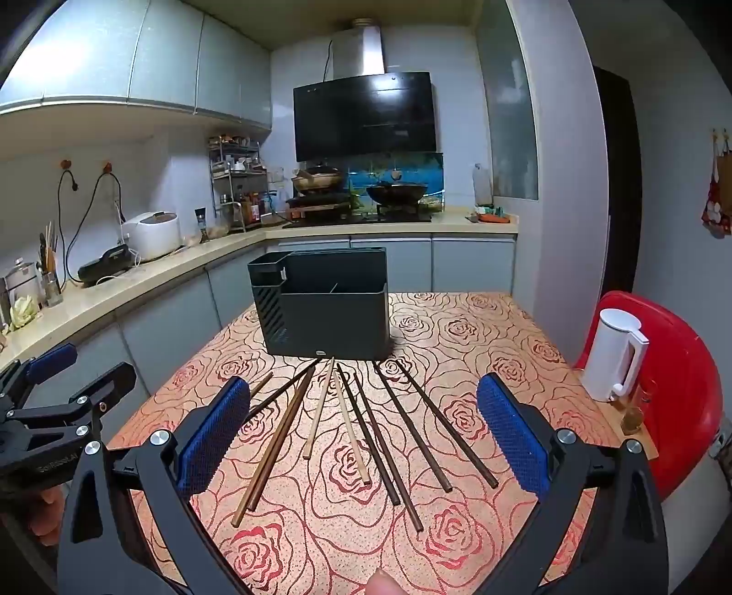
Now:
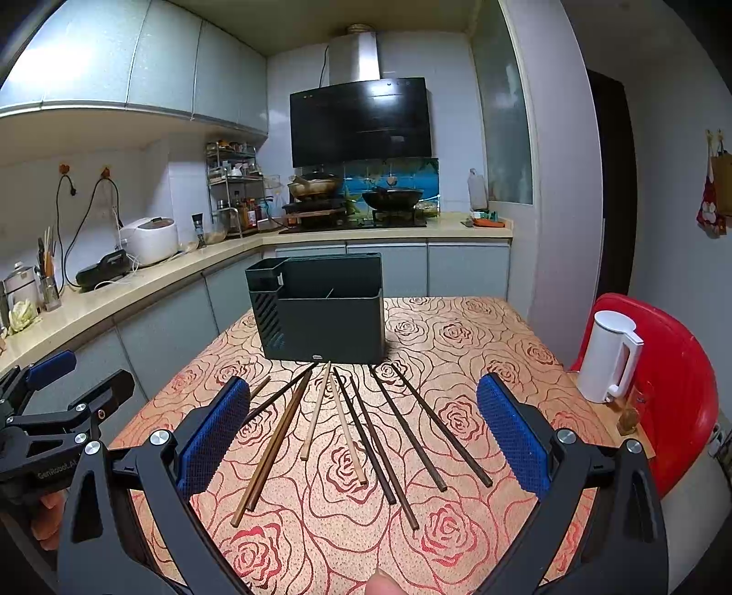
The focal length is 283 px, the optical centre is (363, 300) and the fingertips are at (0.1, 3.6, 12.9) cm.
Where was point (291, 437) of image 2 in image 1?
[293, 435]
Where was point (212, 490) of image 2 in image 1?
[213, 489]
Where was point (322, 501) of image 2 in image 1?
[324, 501]
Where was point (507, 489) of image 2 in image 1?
[512, 489]
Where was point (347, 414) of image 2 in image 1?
[351, 412]
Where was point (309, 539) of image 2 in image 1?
[311, 540]
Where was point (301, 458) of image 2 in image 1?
[303, 457]
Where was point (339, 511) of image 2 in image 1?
[342, 511]
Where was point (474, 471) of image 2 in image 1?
[480, 471]
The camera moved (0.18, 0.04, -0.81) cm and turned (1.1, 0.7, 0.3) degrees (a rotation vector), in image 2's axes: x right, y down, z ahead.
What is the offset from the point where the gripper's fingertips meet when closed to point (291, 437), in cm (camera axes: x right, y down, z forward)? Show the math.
In image 1: (293, 435)
Lens distortion: too large to triangulate
Estimated depth ≈ 30.1 cm
Right of the camera ≈ -8.6 cm
Down from the camera ≈ 16.3 cm
From the fingertips = (right, down, depth) - fingertips = (-8.6, 16.3, 30.1) - (0.1, 3.6, 12.9) = (-8.7, 12.7, 17.2) cm
If I closed now, would that point be between the fingertips? no
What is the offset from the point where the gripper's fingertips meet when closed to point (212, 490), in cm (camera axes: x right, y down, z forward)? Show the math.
In image 1: (213, 489)
Lens distortion: too large to triangulate
Estimated depth ≈ 21.5 cm
Right of the camera ≈ -15.9 cm
Down from the camera ≈ 20.0 cm
From the fingertips = (right, down, depth) - fingertips = (-15.9, 20.0, 21.5) - (0.1, 3.6, 12.9) = (-16.0, 16.4, 8.6) cm
If I closed now, would that point be between the fingertips? no
